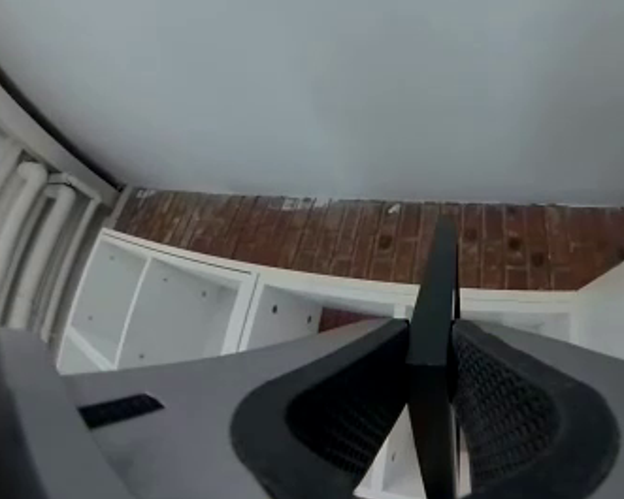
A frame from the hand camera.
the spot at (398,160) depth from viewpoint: 62.4 cm
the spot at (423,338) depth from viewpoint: 10.4 cm
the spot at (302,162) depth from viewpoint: 77.1 cm
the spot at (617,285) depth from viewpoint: 18.0 cm
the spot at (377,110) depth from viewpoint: 49.5 cm
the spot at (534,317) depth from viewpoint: 33.8 cm
